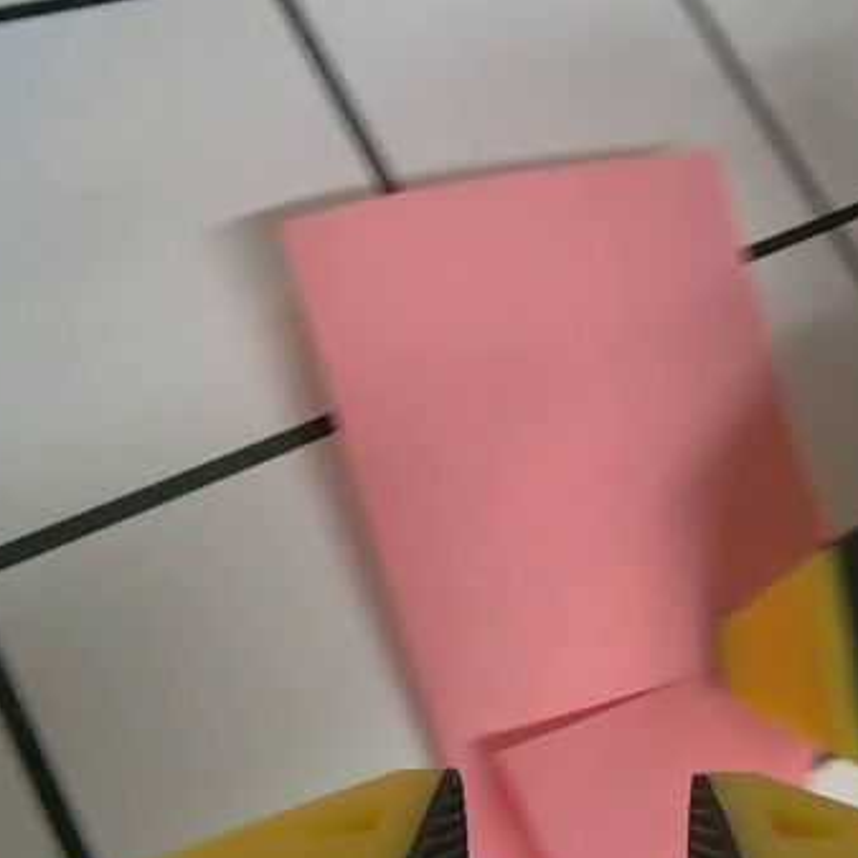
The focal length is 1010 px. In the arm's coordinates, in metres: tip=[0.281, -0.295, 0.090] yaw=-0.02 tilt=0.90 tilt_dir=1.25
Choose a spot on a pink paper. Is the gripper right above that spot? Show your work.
Pink paper: pixel (600, 785)
Going straight down, the gripper lands at: (398, 831)
Gap right in the picture ≈ 0.036 m
Gap up in the picture ≈ 0.009 m
Picture right, in the arm's axes = (cos(yaw), sin(yaw)) = (cos(-0.02), sin(-0.02)) = (1.000, -0.020)
Picture up, in the arm's axes = (-sin(yaw), cos(yaw)) = (0.020, 1.000)
Move = gap right × picture right + gap up × picture up = 0.036 × (1.000, -0.020) + 0.009 × (0.020, 1.000) = (0.036, 0.008) m
Goal = tip + move = (0.281, -0.295) + (0.036, 0.008) = (0.317, -0.287) m
Distance to move = √(0.036² + 0.008²) = 0.037 m
Lined up (within 0.02 m)? 0.037 ≥ 0.02, so no
